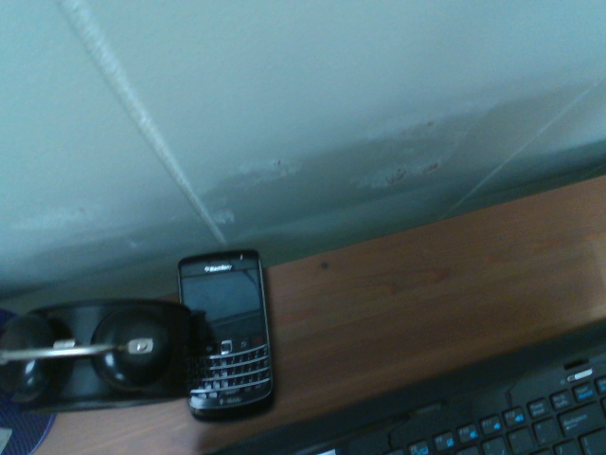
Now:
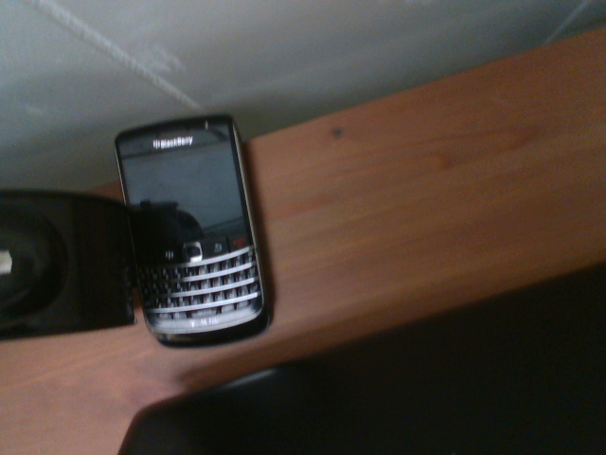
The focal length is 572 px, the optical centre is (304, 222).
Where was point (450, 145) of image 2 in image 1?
[397, 278]
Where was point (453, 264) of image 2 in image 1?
[400, 359]
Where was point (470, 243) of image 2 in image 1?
[411, 344]
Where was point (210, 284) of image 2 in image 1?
[236, 371]
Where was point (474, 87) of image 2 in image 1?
[411, 242]
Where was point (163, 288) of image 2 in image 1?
[202, 374]
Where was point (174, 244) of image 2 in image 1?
[212, 341]
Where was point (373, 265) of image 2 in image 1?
[347, 359]
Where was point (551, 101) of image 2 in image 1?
[458, 253]
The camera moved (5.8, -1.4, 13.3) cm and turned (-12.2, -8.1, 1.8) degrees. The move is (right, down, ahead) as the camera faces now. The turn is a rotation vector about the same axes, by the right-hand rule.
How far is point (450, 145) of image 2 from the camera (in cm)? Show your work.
Match in image 1: (397, 278)
Lens distortion: small
Corrected for the turn = (397, 278) rotated by (12.2, 8.1, -1.8) degrees = (483, 151)
Parallax in x = 483 - 450 = 33 px
Pixels from centre = 483 - 304 = 179 px
Depth = (focal length × move right - pixels from centre × move ahead) / parallax = (572 × 5.8 - 179 × 13.3) / 33 = (3317.6 - 2380.7) / 33 = 936.9 / 33 = 28.4 cm
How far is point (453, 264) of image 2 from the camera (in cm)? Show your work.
Match in image 1: (400, 359)
Lens distortion: small
Corrected for the turn = (400, 359) rotated by (12.2, 8.1, -1.8) degrees = (485, 233)
Parallax in x = 485 - 453 = 32 px
Pixels from centre = 485 - 304 = 181 px
Depth = (focal length × move right - pixels from centre × move ahead) / parallax = (572 × 5.8 - 181 × 13.3) / 32 = (3317.6 - 2407.3) / 32 = 910.3 / 32 = 28.4 cm
